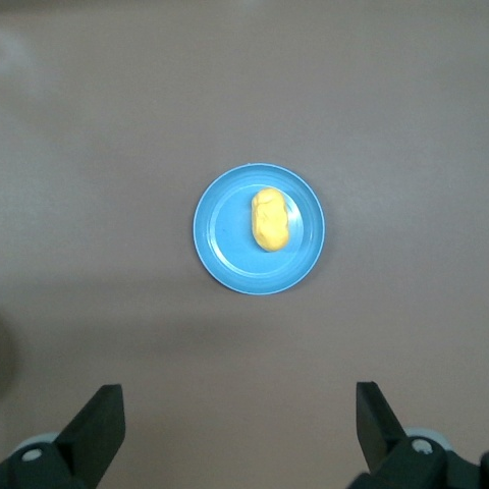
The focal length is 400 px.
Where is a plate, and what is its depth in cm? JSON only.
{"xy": [254, 270], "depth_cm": 60.8}
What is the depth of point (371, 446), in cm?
12.7
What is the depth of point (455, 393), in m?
0.622
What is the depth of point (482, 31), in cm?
60.1
